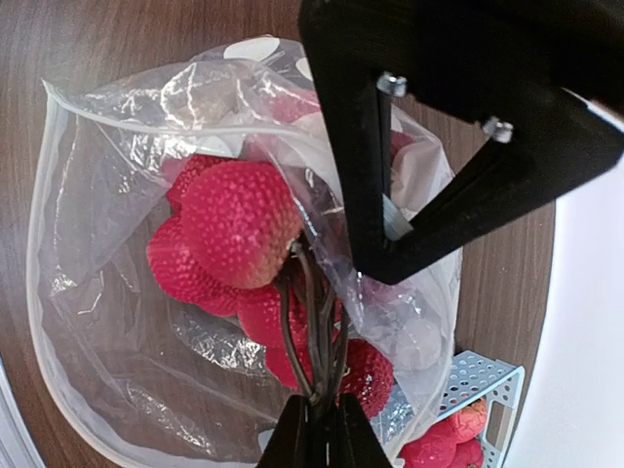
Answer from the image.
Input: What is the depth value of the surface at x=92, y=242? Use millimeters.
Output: 197
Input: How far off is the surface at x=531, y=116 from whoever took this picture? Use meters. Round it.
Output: 0.04
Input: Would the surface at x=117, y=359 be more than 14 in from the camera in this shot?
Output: no
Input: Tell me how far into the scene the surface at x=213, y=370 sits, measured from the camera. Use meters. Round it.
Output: 0.25
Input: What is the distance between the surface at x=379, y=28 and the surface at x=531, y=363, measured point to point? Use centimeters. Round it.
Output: 60
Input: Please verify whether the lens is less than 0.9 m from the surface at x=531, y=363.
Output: yes
